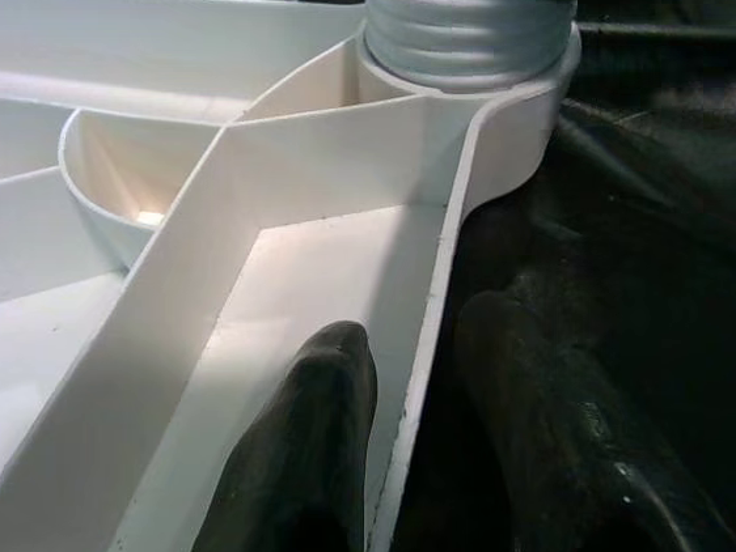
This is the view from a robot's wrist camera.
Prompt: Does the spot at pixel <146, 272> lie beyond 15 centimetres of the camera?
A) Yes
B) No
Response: B

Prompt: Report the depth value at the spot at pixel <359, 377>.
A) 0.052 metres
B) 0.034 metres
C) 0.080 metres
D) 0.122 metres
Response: C

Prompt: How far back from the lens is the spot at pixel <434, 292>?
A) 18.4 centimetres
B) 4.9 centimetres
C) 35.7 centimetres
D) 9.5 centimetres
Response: D

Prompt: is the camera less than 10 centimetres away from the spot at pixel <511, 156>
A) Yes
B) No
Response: B

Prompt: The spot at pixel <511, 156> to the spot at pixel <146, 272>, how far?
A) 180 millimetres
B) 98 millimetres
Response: B

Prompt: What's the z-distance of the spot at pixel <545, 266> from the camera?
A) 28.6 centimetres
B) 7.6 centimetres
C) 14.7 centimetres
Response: C

